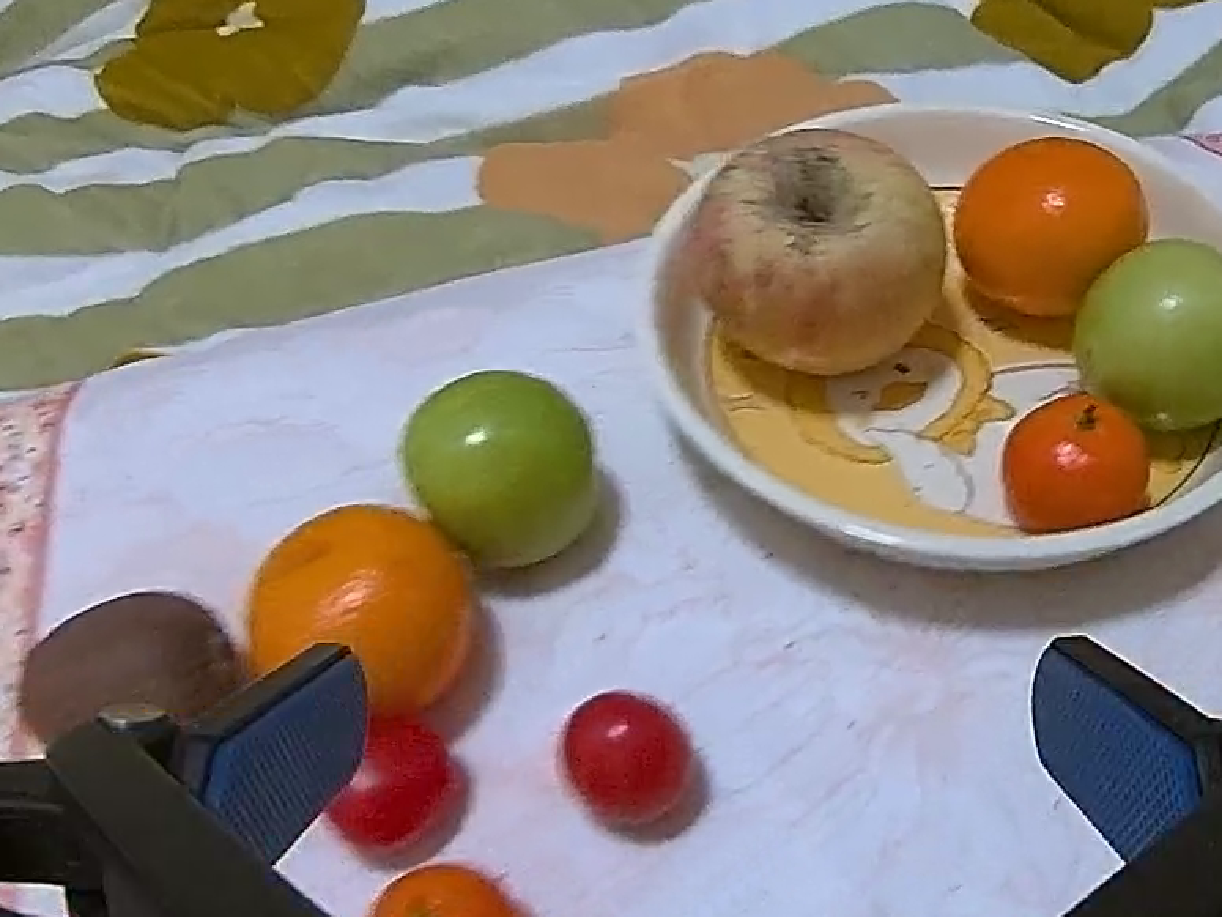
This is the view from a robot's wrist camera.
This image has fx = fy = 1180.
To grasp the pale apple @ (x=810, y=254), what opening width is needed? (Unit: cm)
7.1 centimeters wide.
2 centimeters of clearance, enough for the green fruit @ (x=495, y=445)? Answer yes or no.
No
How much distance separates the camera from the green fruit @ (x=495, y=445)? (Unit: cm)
Approximately 29.4 centimeters.
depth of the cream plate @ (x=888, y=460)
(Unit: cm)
About 32.9 centimeters from the camera.
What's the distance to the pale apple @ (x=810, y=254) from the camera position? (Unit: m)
Looks like 0.310 meters.
